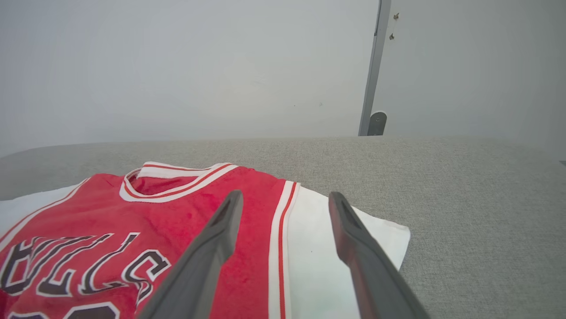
- depth at the garment seen at (154, 213) (inches): 8.8
- vertical rail position in the image: (374, 67)
- camera-nearest of pixel (149, 159) and pixel (469, 303): pixel (469, 303)
